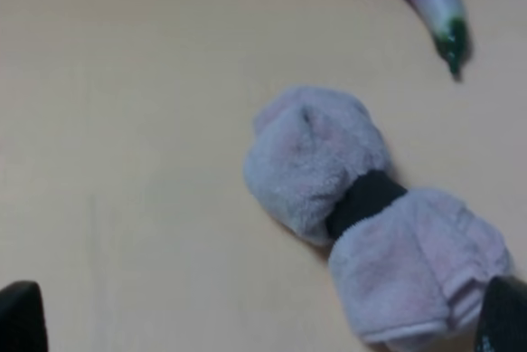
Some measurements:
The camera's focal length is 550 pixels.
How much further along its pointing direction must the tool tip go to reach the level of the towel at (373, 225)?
0.182 m

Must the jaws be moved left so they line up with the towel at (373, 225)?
Nope

